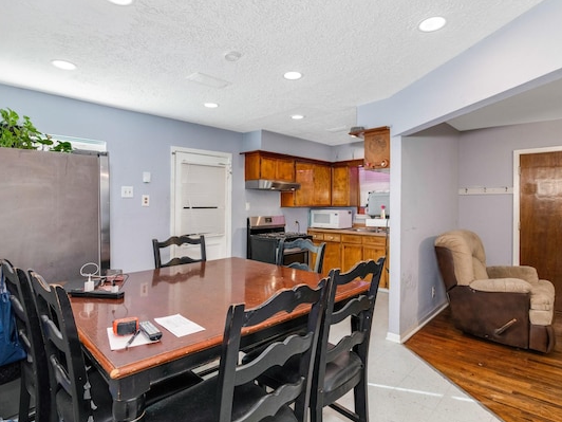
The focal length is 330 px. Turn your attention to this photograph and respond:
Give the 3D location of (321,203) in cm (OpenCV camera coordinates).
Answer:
(70, -13, 555)

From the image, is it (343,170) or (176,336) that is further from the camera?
(343,170)

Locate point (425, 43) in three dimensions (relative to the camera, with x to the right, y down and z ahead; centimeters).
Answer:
(93, -107, 206)

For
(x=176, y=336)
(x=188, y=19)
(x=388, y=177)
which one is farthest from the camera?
(x=388, y=177)

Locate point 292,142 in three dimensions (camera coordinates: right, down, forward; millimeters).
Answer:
(174, -1067, 5020)

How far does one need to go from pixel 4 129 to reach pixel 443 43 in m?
2.89

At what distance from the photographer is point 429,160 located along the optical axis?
3.61 m

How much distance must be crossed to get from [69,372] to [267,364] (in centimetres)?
68

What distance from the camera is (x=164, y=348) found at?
108 centimetres

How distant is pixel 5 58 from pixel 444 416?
3.79 meters

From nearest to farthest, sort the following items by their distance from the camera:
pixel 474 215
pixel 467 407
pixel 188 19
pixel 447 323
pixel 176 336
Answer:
pixel 176 336 < pixel 188 19 < pixel 467 407 < pixel 447 323 < pixel 474 215

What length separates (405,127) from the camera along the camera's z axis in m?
2.88

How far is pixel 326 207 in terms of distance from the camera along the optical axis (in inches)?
235

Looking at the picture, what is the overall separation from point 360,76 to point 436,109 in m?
0.64

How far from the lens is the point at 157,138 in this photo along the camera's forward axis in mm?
3796

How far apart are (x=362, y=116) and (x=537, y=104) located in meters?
1.72

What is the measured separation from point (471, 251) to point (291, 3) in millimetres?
3131

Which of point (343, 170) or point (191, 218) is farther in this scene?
point (343, 170)

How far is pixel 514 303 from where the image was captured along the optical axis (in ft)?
9.46

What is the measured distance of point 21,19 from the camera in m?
1.80

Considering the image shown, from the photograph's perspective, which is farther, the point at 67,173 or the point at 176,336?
the point at 67,173

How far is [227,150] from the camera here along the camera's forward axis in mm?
4494

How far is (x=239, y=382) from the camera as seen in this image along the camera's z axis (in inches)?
41.8
